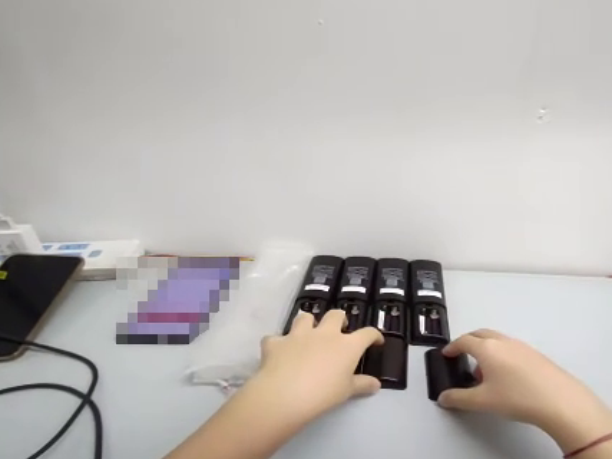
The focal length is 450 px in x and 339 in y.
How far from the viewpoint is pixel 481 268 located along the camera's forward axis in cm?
57.3

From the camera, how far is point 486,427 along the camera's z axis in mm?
362

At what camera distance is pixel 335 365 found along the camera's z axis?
334 mm

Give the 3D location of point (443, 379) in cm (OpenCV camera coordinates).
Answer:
(12.5, 17.7, 40.5)

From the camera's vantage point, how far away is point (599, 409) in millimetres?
280

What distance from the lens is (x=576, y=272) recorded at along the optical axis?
55.7cm

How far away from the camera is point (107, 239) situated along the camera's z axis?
624mm

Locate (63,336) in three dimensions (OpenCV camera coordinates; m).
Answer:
(-0.234, 0.137, 0.510)

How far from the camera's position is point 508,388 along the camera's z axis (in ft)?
1.026

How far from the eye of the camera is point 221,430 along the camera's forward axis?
0.295 m

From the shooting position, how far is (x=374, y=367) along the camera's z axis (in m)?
0.428

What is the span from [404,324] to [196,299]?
0.229m

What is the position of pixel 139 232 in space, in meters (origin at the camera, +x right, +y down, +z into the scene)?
(-0.202, 0.003, 0.613)
